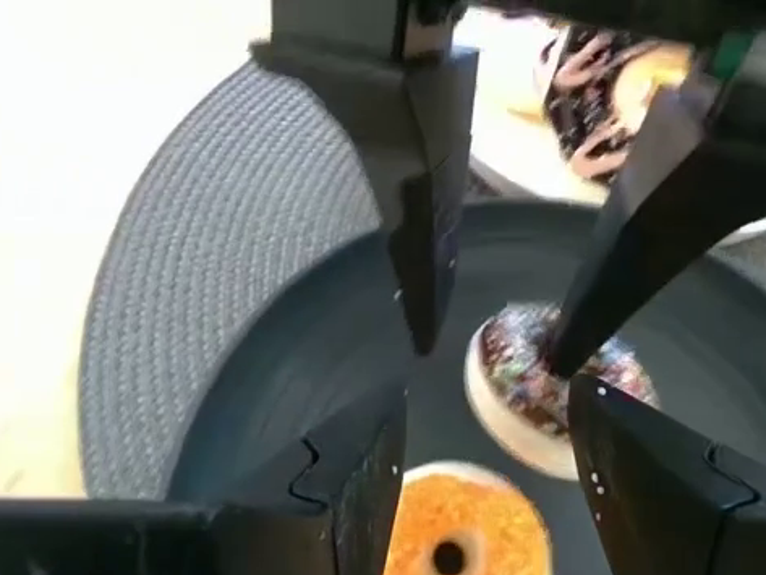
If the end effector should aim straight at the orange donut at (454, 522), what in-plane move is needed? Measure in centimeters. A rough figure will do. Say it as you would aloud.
Left: one centimetre and down: four centimetres
